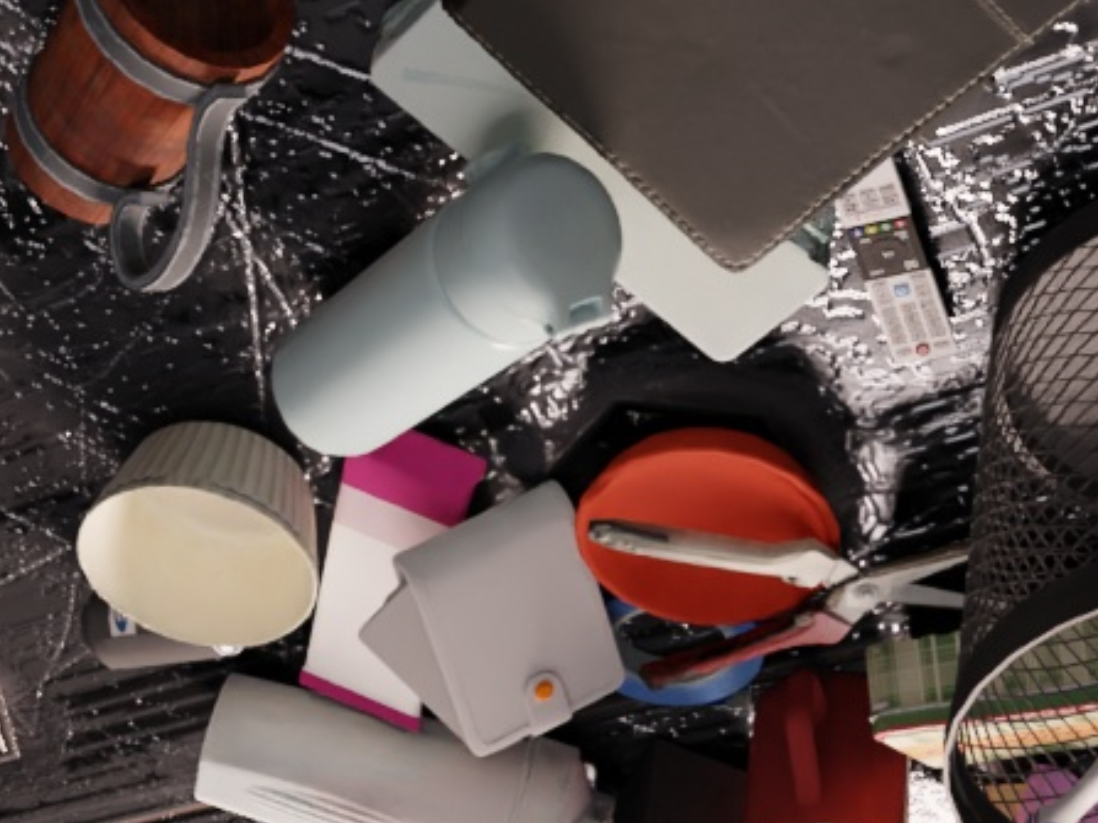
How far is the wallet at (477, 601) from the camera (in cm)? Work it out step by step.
Edge pixels: (361, 639), (575, 532)
Physical span ≈ 11.5 cm
Apparent span = √((575 − 361)² + (639 − 532)²) = 239 px
Focal length ≈ 2250 px
Distance from the camera = focal length × physical span / apparent span = 2250 × 11.5 / 239 = 108.3 cm
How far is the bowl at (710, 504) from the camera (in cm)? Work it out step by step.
Edge pixels: (573, 522), (841, 522)
Physical span ≈ 12.4 cm
Apparent span = 841 − 573 = 268 px
Distance from the camera = focal length × physical span / apparent span = 2250 × 12.4 / 268 = 104.1 cm
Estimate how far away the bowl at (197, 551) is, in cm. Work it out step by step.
Edge pixels: (75, 538), (318, 536)
Physical span ≈ 11.6 cm
Apparent span = √((318 − 75)² + (538 − 536)²) = 243 px
Distance from the camera = focal length × physical span / apparent span = 2250 × 11.6 / 243 = 107.4 cm
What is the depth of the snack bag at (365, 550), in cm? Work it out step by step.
Edge pixels: (422, 432), (352, 706)
Physical span ≈ 14.0 cm
Apparent span = √((422 − 352)² + (706 − 432)²) = 283 px
Distance from the camera = focal length × physical span / apparent span = 2250 × 14.0 / 283 = 111.3 cm
